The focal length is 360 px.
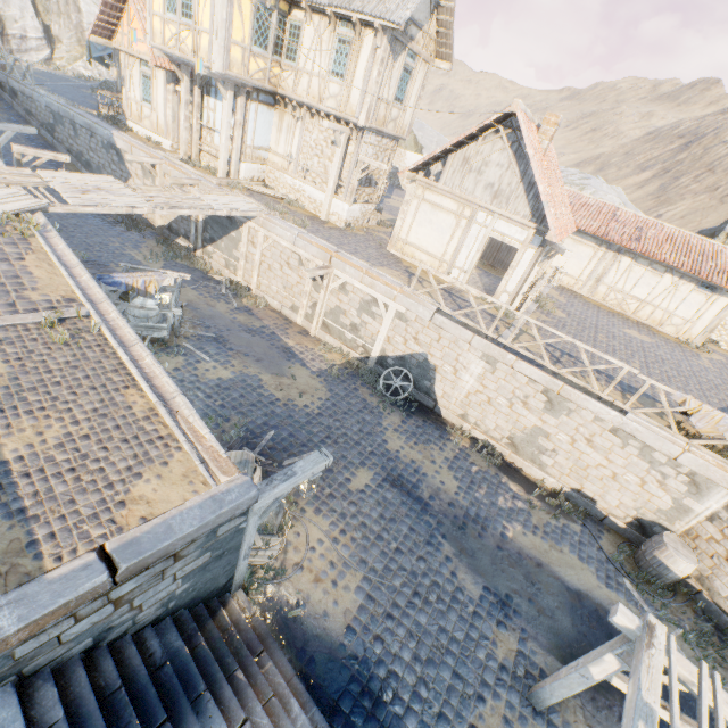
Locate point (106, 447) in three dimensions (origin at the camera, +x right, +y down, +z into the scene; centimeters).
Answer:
(-333, 108, 470)

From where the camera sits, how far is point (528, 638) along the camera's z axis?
7.63 metres

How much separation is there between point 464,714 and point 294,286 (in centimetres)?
1323

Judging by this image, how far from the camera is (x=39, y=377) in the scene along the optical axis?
5.26 m

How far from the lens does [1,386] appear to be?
4.96 metres

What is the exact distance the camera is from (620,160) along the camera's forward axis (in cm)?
6362

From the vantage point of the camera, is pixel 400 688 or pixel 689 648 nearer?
pixel 400 688

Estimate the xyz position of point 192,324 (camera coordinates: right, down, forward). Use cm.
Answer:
(-604, -139, 1285)

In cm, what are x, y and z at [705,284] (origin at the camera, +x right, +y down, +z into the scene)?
(1651, -382, 1758)

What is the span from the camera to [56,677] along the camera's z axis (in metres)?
3.95

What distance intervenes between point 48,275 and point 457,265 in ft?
41.1

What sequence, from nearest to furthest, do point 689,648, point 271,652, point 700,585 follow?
point 271,652 → point 689,648 → point 700,585

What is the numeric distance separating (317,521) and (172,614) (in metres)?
3.48

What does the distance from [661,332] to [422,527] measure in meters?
18.1

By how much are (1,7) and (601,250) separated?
186 feet

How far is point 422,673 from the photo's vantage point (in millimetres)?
6566

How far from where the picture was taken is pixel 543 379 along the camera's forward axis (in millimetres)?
10602

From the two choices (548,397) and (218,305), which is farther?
(218,305)

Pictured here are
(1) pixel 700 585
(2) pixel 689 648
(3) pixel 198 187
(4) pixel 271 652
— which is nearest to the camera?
(4) pixel 271 652

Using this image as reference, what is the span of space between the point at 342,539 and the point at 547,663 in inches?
187

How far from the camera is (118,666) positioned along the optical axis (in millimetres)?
4434

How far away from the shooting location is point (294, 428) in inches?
409

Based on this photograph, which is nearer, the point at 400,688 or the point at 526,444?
the point at 400,688
